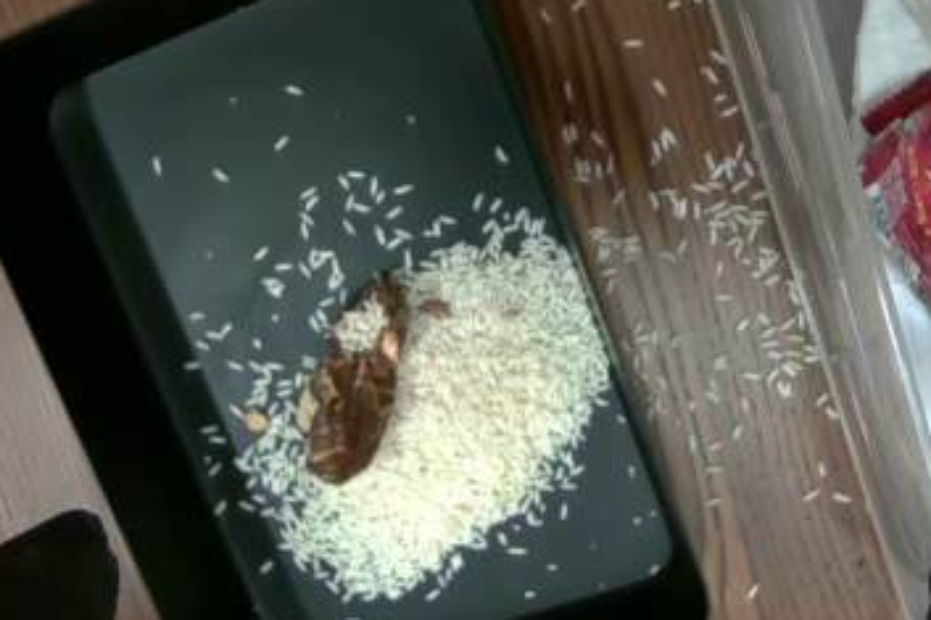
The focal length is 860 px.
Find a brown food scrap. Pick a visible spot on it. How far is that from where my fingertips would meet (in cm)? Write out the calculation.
Where the fingertips would meet: at (520, 563), depth ≈ 9.5 cm
Brown food scrap: at (352, 391), depth ≈ 29.3 cm
Ahead = object depth − fingertip depth = 29.3 − 9.5 = 19.8 cm
Right of the fingertips ≈ -6.0 cm
Down from the fingertips ≈ 1.1 cm
Straight-line distance = √(ahead² + right² + down²) = √(19.8² + (-6.0)² + 1.1²) = 20.7 cm
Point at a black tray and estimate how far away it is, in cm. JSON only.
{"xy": [328, 6], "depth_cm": 29.6}
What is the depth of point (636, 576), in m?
0.320
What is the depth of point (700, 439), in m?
0.310
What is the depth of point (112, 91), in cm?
31.0
